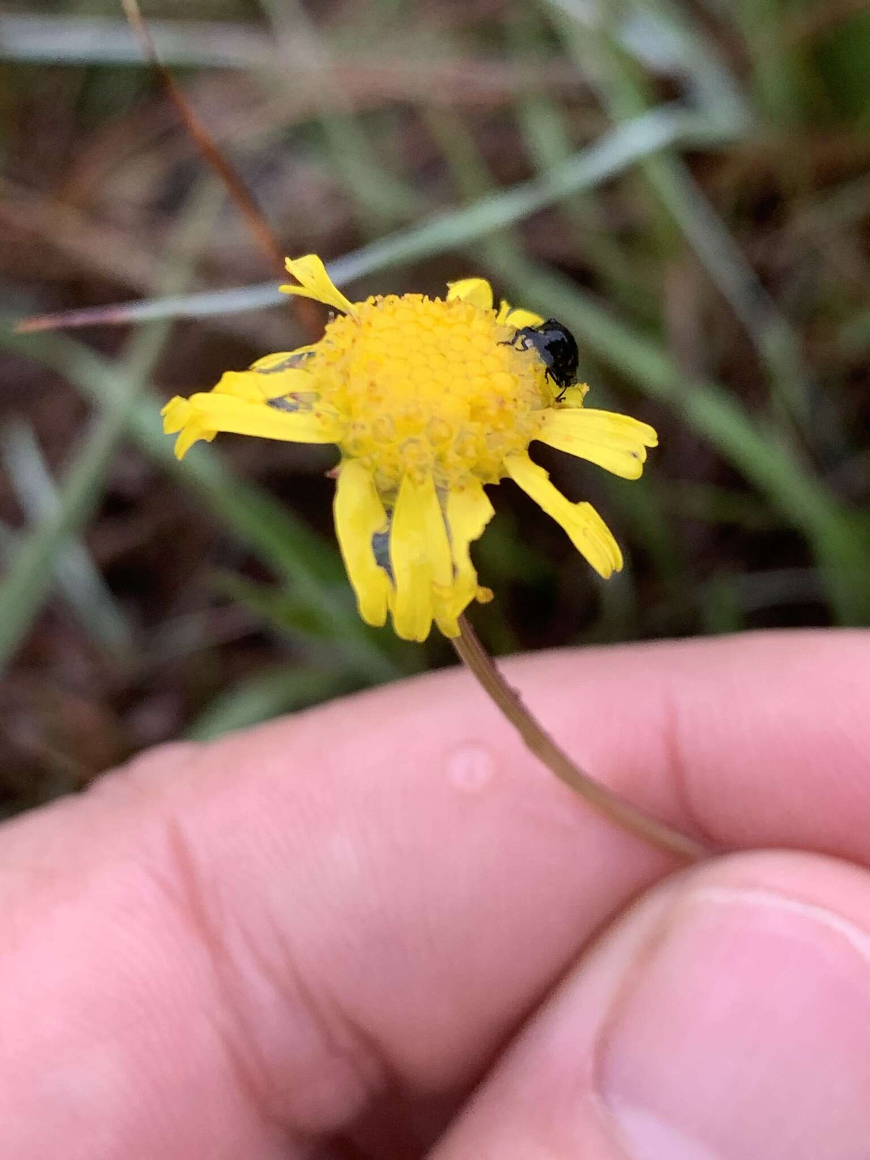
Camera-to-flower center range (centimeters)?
7.1

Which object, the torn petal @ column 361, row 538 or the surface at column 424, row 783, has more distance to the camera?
surface at column 424, row 783

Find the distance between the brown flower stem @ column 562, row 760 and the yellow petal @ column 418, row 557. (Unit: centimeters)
1.7

